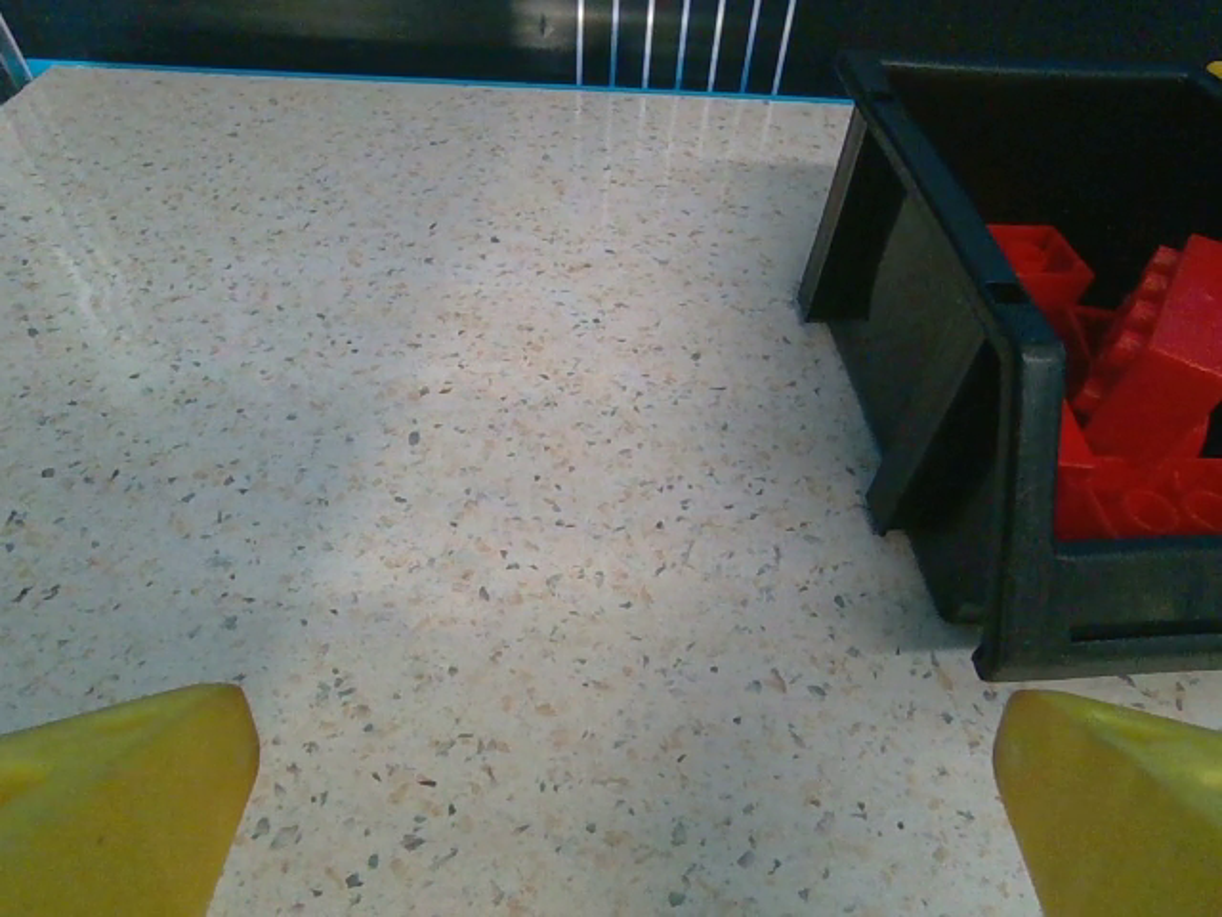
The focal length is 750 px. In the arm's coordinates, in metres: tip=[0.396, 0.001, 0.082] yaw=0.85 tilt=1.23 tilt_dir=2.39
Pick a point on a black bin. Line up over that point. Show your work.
Black bin: at (946, 362)
Where the gripper would land: (595, 879)
Offset right in the image ≈ 0.073 m
Offset up in the image ≈ 0.092 m
Image right, in the arm's axes = (cos(yaw), sin(yaw)) = (cos(0.85), sin(0.85)) = (0.660, 0.751)
Image up, in the arm's axes = (-sin(yaw), cos(yaw)) = (-0.751, 0.660)
Move = offset right × image right + offset up × image up = 0.073 × (0.660, 0.751) + 0.092 × (-0.751, 0.660) = (-0.021, 0.116) m
Goal = tip + move = (0.396, 0.001) + (-0.021, 0.116) = (0.375, 0.117) m
Length of the move = √((-0.021)² + 0.116²) = 0.118 m
Lined up to begin with (within 0.02 m)? 0.118 ≥ 0.02, so no
